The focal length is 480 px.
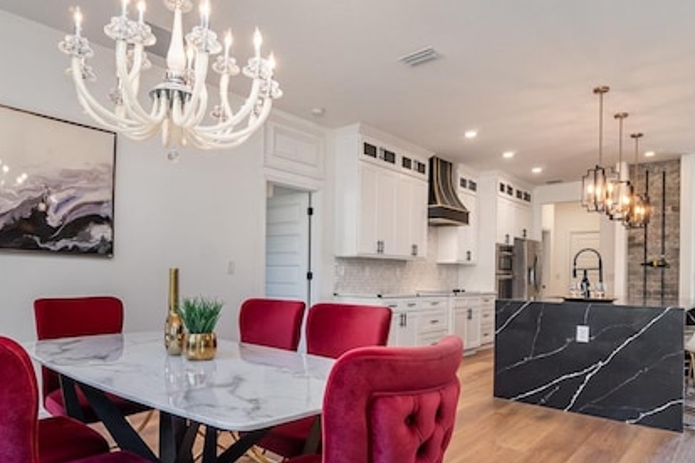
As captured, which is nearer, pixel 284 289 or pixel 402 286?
pixel 284 289

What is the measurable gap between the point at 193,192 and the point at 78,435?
254cm

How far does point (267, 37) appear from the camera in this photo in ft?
11.1

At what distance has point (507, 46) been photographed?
365 centimetres

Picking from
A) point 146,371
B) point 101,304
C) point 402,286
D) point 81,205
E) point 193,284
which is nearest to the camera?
point 146,371

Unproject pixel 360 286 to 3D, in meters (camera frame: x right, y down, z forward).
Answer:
(0.12, 0.67, 5.82)

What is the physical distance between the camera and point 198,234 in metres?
3.96

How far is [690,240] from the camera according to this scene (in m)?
7.06

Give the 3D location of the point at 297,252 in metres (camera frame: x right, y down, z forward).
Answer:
(-0.58, 0.25, 5.34)

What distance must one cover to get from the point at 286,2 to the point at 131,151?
156 centimetres

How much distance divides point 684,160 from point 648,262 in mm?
1389

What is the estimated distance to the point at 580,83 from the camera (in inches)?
172

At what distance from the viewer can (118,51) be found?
173 centimetres

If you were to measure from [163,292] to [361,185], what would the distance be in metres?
2.58

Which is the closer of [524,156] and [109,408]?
[109,408]

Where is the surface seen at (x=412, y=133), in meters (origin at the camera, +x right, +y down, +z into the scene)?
(0.70, -1.10, 5.79)

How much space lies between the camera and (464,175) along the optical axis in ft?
24.5

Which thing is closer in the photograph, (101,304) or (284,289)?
(101,304)

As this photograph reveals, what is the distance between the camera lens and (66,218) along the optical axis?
3.08 metres

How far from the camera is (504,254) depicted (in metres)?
7.73

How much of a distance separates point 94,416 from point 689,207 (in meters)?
7.61

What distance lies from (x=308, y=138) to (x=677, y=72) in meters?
3.15

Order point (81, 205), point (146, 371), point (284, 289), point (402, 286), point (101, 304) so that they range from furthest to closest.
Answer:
point (402, 286)
point (284, 289)
point (81, 205)
point (101, 304)
point (146, 371)
